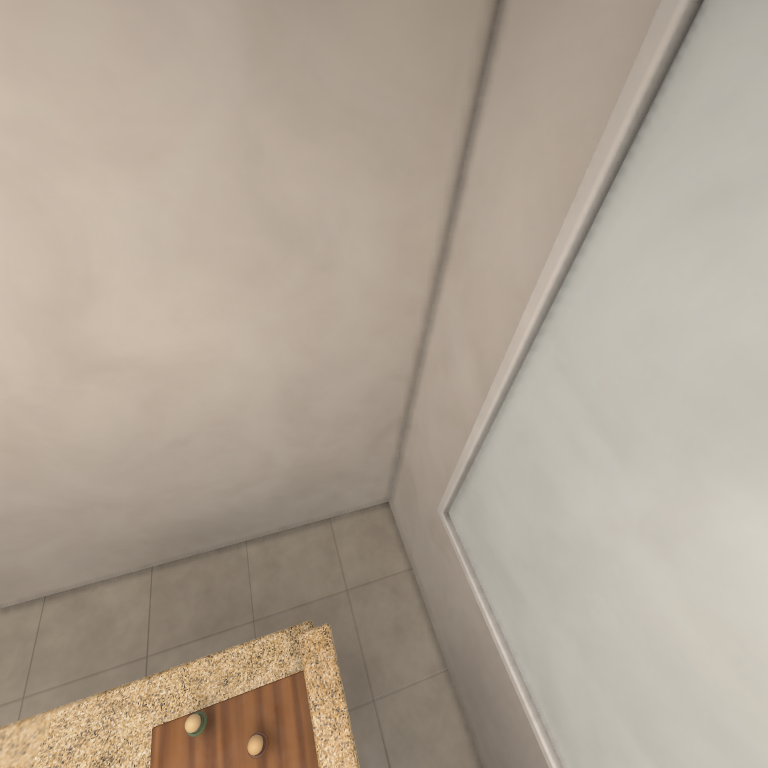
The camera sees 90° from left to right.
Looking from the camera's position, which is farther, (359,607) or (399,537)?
(399,537)

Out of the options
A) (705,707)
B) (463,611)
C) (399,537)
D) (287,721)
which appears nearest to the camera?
(705,707)

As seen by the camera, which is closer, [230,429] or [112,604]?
[230,429]

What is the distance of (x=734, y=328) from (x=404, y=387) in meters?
1.147

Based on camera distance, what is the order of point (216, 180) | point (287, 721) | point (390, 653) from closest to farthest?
point (216, 180)
point (287, 721)
point (390, 653)

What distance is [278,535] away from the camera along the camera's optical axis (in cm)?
208.4

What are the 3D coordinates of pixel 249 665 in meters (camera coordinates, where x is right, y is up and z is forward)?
(-0.349, -0.731, 1.000)

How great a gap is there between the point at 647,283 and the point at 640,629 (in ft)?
1.701

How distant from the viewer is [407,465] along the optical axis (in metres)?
1.795

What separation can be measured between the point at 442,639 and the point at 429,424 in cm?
106.3

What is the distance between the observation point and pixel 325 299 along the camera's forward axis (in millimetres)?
1093

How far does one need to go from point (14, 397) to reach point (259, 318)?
0.659 m

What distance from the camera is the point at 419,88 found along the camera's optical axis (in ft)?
2.591

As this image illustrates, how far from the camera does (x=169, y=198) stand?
790mm

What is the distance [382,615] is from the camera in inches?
73.73

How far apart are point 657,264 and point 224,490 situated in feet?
5.429

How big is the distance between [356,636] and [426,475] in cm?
89.5

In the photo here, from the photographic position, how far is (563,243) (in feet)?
1.890

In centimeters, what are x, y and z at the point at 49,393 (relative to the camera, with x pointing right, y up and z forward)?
(-89.5, -2.5, 103.0)

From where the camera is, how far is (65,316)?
89.6 cm

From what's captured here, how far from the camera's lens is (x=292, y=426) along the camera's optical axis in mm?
1466

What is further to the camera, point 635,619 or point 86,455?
point 86,455

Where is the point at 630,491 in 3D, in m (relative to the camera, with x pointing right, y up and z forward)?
(0.361, -0.158, 0.564)
